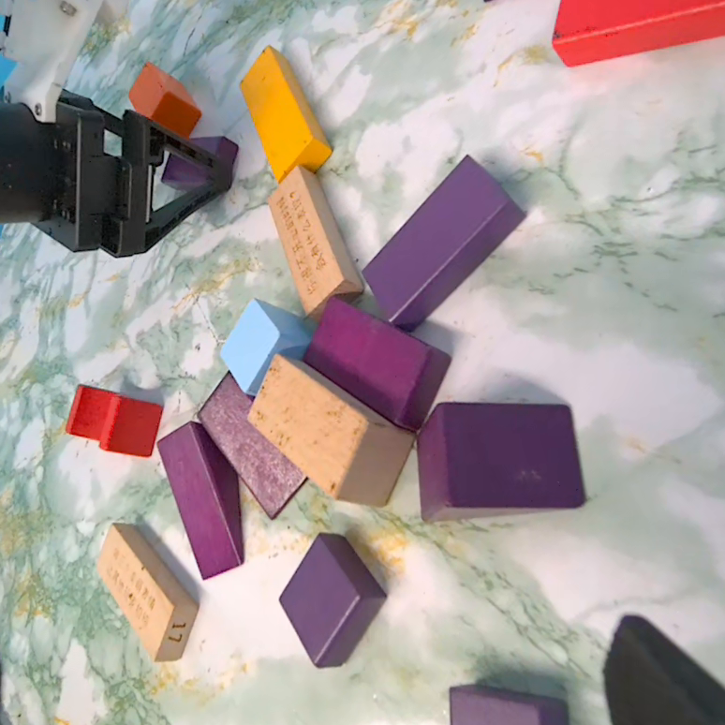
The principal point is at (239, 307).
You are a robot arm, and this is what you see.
In cm, what is the displacement from the camera's optical center to the yellow bar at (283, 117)? Use the axes x right, y down, z forward.
Answer:
(0.0, -8.5, 32.3)
